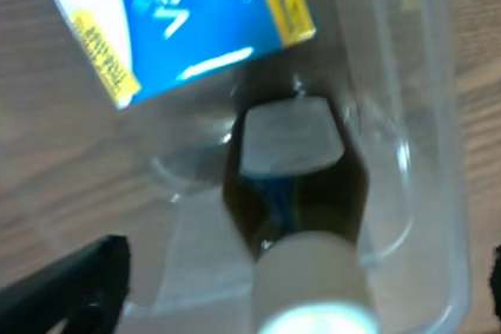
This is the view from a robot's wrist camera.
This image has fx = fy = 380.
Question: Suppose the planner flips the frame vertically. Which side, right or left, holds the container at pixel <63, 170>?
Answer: Left.

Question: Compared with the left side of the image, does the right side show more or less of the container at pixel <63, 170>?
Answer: Less.

